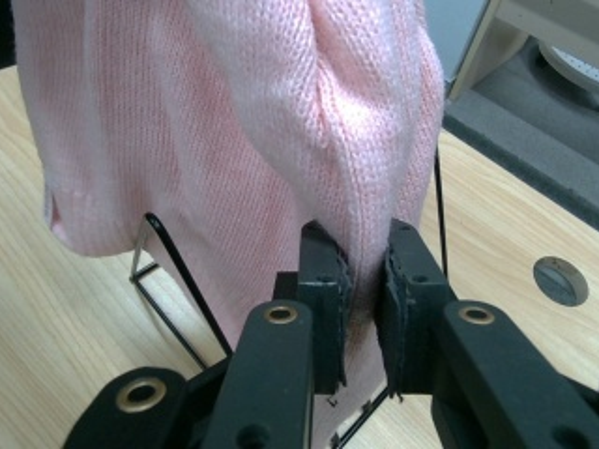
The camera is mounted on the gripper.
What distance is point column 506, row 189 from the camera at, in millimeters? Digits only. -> 405
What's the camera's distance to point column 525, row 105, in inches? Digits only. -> 57.8
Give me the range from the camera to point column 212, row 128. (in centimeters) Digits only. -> 11.9
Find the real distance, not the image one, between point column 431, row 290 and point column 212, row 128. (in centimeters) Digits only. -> 7.7
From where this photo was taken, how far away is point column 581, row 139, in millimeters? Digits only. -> 1381
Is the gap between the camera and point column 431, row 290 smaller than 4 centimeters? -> no
